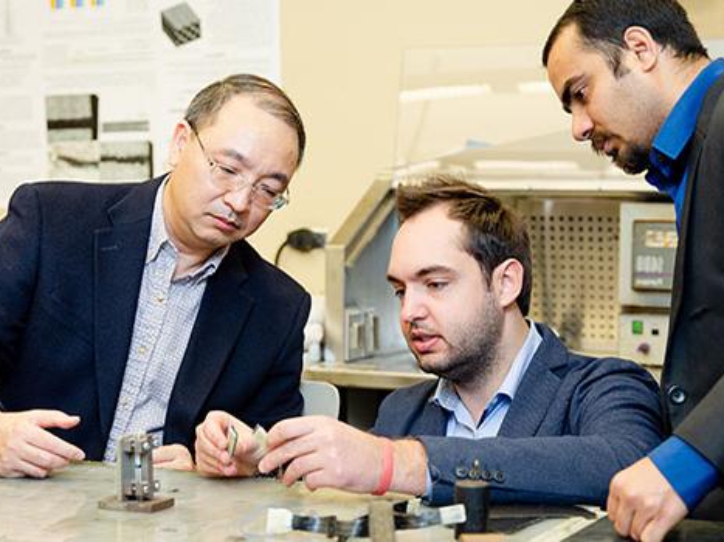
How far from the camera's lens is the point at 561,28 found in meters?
1.59

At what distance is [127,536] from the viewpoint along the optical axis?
1.22 m

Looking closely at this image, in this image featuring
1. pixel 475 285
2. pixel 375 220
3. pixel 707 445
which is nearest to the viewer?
pixel 707 445

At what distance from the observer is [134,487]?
53.8 inches

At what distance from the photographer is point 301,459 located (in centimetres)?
137

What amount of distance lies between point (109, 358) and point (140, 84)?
1633 millimetres

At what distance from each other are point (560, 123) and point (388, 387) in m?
0.68

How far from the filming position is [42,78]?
3.58m

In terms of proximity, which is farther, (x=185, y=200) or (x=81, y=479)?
(x=185, y=200)

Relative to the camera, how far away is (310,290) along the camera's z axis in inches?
128

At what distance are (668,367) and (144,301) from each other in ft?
2.60

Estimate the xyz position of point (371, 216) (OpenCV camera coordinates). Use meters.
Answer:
(0.02, -0.11, 2.82)

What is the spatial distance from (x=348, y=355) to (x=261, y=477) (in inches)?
50.1

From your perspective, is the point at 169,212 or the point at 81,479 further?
the point at 169,212

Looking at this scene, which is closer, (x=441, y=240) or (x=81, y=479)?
(x=81, y=479)

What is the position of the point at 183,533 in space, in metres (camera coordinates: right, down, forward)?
(-0.16, 0.23, 1.24)

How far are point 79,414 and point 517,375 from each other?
2.01 ft

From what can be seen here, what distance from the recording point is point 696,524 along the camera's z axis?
48.7 inches

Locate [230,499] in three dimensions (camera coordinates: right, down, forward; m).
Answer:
(-0.13, 0.23, 1.41)

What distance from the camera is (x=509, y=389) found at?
5.81 feet

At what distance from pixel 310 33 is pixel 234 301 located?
1387mm

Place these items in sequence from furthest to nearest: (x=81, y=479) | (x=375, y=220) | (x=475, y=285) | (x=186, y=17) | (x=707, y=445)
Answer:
(x=186, y=17) → (x=375, y=220) → (x=475, y=285) → (x=81, y=479) → (x=707, y=445)

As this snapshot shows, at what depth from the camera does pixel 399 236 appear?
1.86m
